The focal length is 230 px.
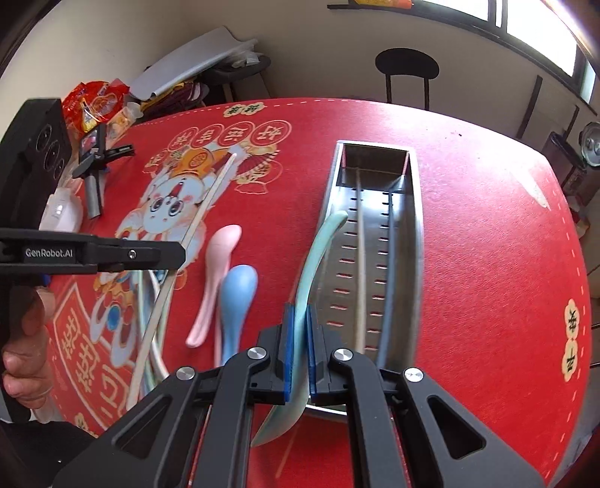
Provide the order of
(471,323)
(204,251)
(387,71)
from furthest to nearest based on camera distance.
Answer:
(387,71) > (204,251) > (471,323)

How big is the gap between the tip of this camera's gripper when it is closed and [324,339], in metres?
0.036

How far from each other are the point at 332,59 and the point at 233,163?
0.928m

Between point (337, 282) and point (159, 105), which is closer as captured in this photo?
point (337, 282)

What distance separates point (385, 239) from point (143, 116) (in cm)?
94.5

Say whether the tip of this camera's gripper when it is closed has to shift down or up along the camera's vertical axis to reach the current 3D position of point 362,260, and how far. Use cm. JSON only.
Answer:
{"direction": "up", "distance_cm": 2.6}

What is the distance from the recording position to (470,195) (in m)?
0.242

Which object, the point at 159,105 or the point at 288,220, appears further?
the point at 159,105

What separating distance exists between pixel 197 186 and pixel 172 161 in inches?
5.20

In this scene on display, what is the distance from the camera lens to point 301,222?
262 millimetres

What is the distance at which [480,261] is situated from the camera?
0.201 metres

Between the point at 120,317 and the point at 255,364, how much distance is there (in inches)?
11.48

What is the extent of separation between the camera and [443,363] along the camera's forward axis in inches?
6.45

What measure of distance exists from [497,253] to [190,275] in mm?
370

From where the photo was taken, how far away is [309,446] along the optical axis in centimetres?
15.0

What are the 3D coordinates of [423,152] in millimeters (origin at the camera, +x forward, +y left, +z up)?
(290, -188, 147)

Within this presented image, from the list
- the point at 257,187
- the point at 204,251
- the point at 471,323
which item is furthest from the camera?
the point at 257,187

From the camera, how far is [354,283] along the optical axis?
0.712 feet

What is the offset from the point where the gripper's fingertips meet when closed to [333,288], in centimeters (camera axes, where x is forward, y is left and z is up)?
(8.9, -3.3, 0.0)

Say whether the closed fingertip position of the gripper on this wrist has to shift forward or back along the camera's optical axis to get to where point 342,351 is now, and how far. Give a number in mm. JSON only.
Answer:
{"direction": "back", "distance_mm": 48}

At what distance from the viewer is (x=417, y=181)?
0.214m

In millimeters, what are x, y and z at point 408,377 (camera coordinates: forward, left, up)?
(63, -37, -43)

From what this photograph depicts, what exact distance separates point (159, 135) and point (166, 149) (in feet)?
0.379

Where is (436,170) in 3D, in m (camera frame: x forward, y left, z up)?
(0.269, -0.194, 0.111)

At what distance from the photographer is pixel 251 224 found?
27.3cm

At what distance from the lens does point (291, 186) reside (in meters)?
0.292

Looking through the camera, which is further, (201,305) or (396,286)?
(201,305)
